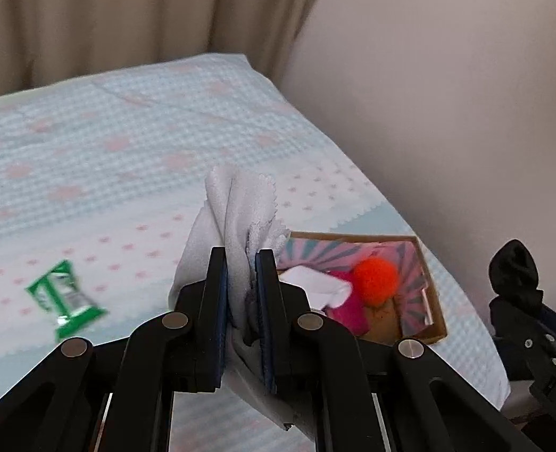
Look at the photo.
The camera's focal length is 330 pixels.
Find a pale grey cloth. Give the pixel, then the depth in inches. Answer: (237, 206), 5in
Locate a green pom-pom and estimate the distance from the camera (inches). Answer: Not found.
